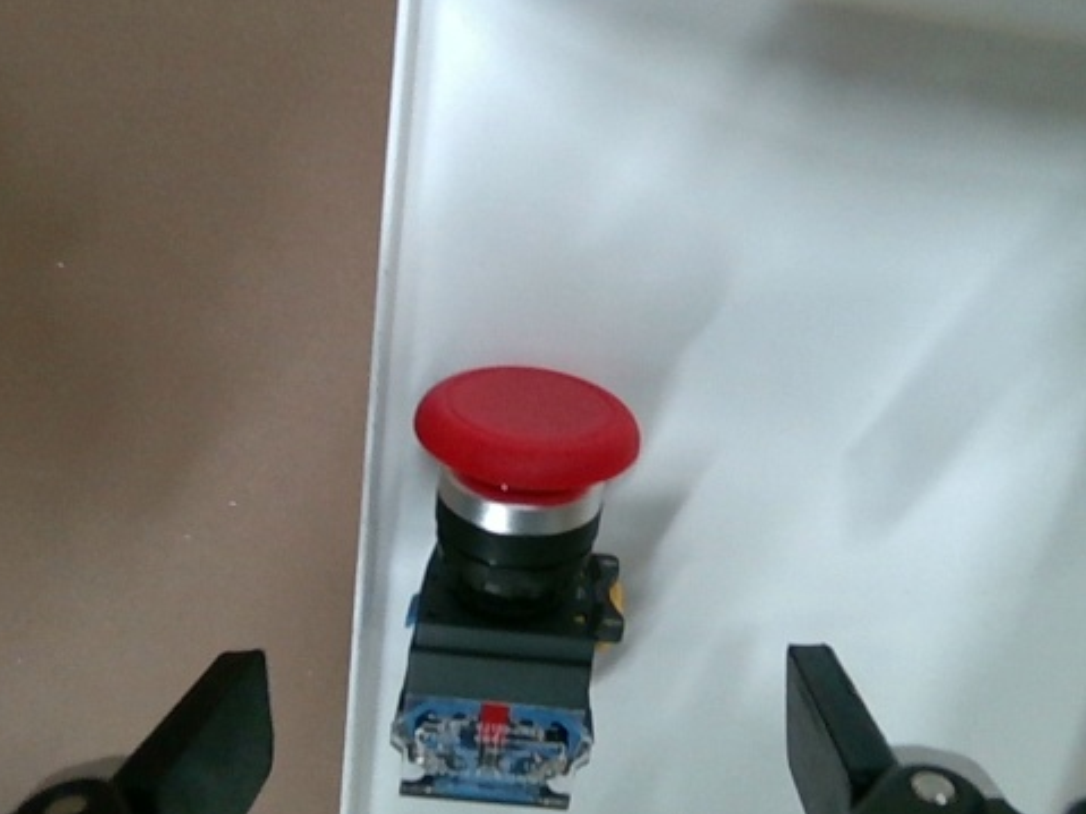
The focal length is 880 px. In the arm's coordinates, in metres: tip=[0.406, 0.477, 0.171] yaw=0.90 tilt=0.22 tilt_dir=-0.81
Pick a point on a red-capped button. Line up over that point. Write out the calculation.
Red-capped button: pixel (522, 431)
Where the gripper would land: (545, 521)
Gap right in the picture ≈ -0.005 m
Gap up in the picture ≈ 0.021 m
Picture right, in the arm's axes = (cos(yaw), sin(yaw)) = (cos(0.90), sin(0.90)) = (0.622, 0.783)
Picture up, in the arm's axes = (-sin(yaw), cos(yaw)) = (-0.783, 0.622)
Move = gap right × picture right + gap up × picture up = -0.005 × (0.622, 0.783) + 0.021 × (-0.783, 0.622) = (-0.020, 0.009) m
Target = tip + move = (0.406, 0.477) + (-0.020, 0.009) = (0.386, 0.486) m
Distance to move = √((-0.020)² + 0.009²) = 0.022 m
Already lined up (within 0.02 m)? 0.022 ≥ 0.02, so no
